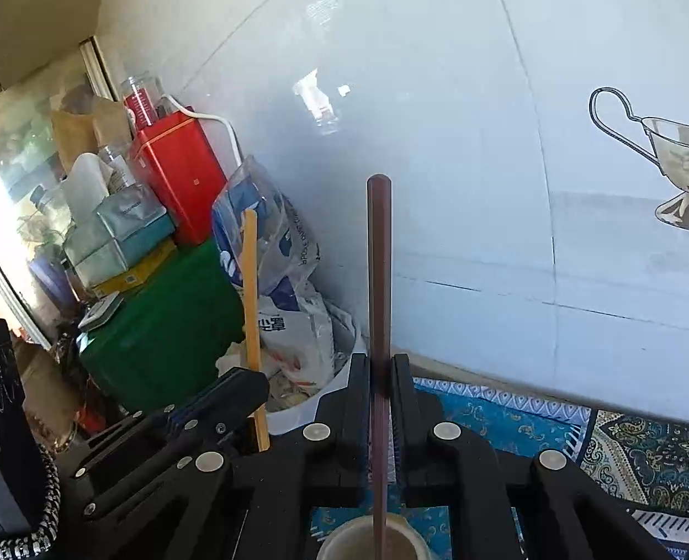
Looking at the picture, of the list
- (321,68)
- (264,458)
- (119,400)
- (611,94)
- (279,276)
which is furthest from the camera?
(119,400)

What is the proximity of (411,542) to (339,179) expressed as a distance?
0.312 m

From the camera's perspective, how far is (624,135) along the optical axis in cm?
12.0

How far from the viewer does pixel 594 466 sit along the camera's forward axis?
23.2 centimetres

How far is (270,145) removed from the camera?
34.0cm

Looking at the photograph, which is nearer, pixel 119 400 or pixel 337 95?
pixel 337 95

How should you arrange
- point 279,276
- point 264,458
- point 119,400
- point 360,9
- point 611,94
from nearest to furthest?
point 264,458 < point 611,94 < point 360,9 < point 279,276 < point 119,400

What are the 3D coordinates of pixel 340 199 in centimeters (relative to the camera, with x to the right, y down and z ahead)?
(-0.4, -7.7, 32.1)

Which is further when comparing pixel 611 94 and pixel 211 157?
pixel 211 157

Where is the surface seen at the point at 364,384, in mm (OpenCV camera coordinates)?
(6, 31, 98)

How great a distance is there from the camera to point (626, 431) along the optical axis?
206mm

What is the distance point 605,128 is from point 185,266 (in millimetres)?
474

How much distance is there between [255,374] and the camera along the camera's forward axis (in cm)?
16.3

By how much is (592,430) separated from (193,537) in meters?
0.345

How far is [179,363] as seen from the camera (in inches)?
17.25

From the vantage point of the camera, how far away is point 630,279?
16.3 cm

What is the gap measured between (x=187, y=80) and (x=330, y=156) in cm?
26.7

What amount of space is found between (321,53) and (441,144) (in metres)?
0.119

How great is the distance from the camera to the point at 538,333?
0.251m

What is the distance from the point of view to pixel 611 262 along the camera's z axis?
168mm

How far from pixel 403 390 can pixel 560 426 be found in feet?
0.960

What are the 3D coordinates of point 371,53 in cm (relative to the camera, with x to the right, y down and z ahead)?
(1.5, -15.4, 19.5)

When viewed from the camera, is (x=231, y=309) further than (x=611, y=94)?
Yes
